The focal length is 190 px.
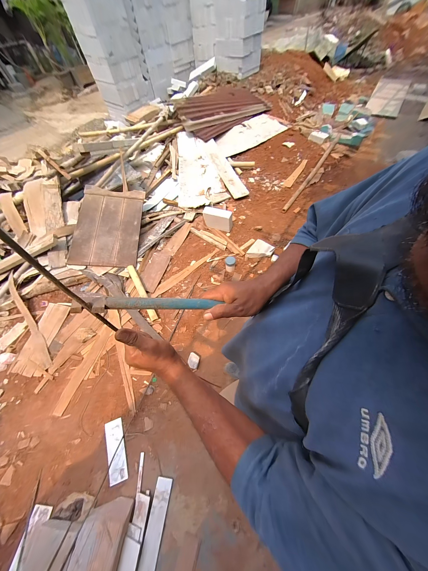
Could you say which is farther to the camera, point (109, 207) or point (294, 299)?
point (109, 207)

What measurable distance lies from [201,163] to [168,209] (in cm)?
81.2

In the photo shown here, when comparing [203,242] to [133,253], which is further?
[203,242]

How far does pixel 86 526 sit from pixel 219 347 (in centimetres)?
106.1

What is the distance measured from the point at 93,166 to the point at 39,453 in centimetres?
248.8

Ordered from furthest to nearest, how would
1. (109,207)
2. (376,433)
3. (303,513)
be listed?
(109,207)
(303,513)
(376,433)

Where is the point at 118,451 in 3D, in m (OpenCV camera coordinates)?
(-0.543, 0.946, 1.059)

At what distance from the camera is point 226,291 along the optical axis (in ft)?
1.160

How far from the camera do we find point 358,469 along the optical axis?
0.479 ft

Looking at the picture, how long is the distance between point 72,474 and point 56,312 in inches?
40.86

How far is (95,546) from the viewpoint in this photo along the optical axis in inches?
32.97

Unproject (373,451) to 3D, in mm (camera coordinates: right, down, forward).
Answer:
(122, 127, 142)

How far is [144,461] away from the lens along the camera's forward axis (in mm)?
1038

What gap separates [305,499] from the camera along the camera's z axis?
0.192 meters

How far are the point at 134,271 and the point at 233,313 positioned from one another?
1.485 meters

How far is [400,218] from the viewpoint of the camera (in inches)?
7.60

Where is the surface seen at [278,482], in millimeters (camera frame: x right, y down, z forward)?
(81, 248, 233)

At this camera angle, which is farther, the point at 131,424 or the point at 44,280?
the point at 44,280

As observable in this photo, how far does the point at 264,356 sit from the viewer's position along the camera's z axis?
1.086 ft

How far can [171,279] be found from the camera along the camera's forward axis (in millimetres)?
1665

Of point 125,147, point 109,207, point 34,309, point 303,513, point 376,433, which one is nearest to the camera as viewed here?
point 376,433

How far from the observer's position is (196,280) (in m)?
1.644

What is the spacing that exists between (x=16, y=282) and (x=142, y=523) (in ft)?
6.147
